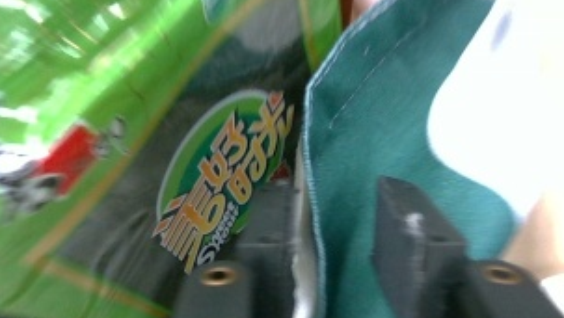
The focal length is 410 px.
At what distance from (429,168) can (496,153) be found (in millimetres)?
34

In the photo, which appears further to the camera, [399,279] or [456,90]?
[456,90]

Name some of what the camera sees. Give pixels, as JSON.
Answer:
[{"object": "cloth", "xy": [373, 134]}]

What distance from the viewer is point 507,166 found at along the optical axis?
0.613 ft

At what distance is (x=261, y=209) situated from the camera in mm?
93

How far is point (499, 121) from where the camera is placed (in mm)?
196

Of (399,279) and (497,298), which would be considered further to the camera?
(399,279)

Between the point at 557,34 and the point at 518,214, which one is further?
the point at 557,34

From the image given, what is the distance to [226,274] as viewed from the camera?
71 millimetres

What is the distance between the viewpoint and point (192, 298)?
6.3cm

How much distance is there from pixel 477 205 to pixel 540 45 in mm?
108

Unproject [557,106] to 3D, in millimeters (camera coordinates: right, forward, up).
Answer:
(140, 200, 27)

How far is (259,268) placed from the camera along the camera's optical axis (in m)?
0.075

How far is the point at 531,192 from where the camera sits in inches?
7.14

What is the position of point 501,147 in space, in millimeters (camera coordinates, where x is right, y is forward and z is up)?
(106, 191, 5)

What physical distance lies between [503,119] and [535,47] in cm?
5.3

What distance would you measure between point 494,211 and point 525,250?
0.073ft

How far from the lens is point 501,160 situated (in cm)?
18.8
